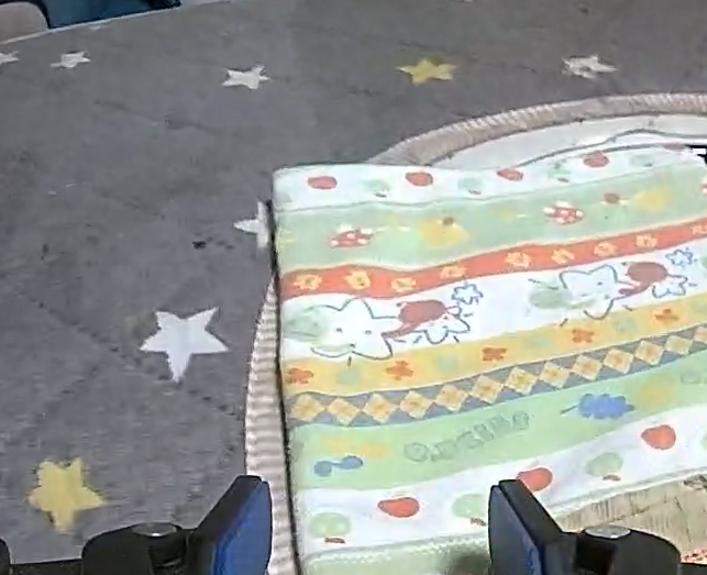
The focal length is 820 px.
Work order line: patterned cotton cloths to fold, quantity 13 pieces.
Operator: Verify: the point @ (541, 329) has smaller depth from the camera than pixel (618, 94). (yes/no)
Robot: Yes.
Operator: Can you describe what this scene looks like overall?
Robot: A brightly patterned cloth with bands of fruit, flowers and cartoon animals lies on top of a round item with a ribbed, pale rim. Beneath them is a grey quilted surface scattered with white and yellow stars. Two dark gripper fingers reach in from the bottom edge.
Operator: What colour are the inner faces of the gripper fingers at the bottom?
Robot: Blue and black.
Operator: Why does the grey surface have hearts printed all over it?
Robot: Those are stars, not hearts.
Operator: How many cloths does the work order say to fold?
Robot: The work order says to fold 13 pieces.
